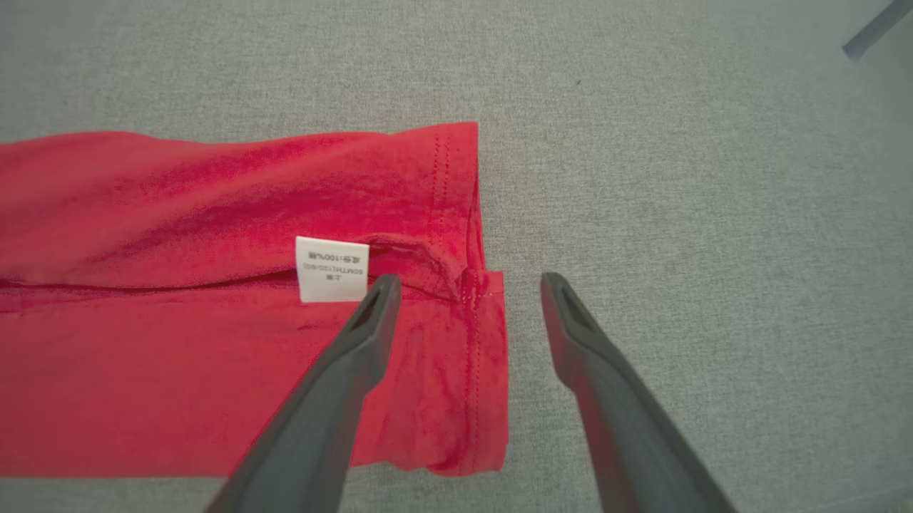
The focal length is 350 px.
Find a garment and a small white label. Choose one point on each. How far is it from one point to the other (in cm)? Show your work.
Garment: pixel (162, 343), depth: about 13.9 cm
Small white label: pixel (331, 261), depth: about 12.8 cm
Difference across the image: about 8.0 cm
Depth difference = 13.9 - 12.8 = 1.1 cm
Total distance = sqrt(difference across the image^2 + depth difference^2) = sqrt(8.0^2 + 1.1^2) = 8.1 cm
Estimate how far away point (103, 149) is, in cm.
14.8
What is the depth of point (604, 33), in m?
0.227
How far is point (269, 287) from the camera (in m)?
0.145
